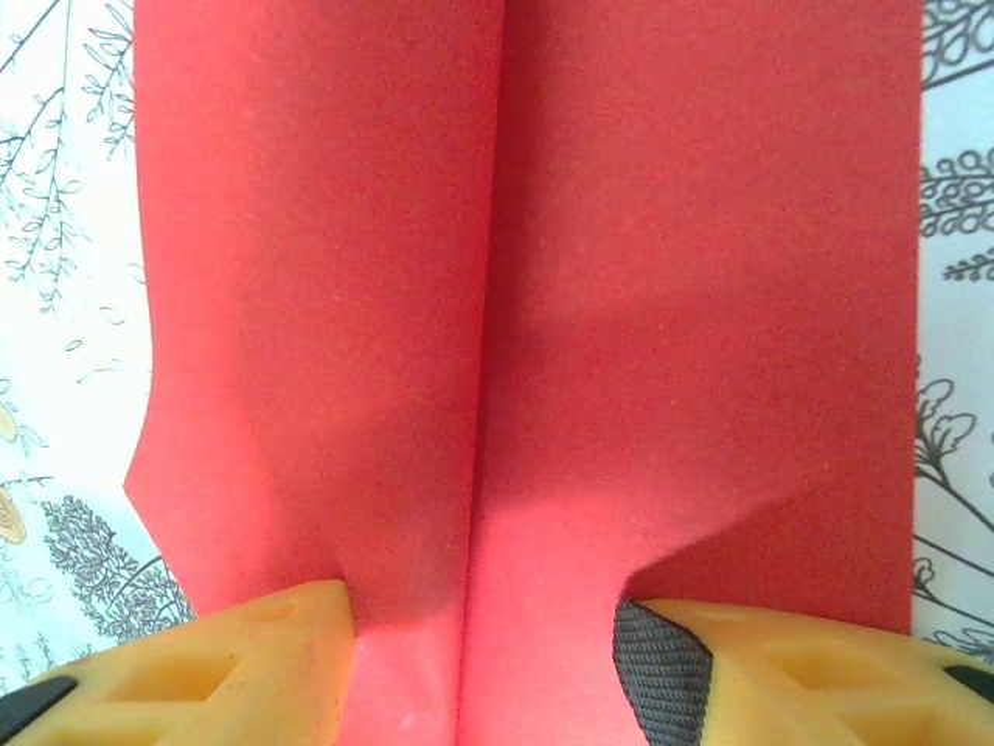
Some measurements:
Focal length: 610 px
With respect to the fingers, the red paper near x=695, y=412 is located on the right.
In this image, the depth of the red paper near x=695, y=412 is roughly six centimetres.
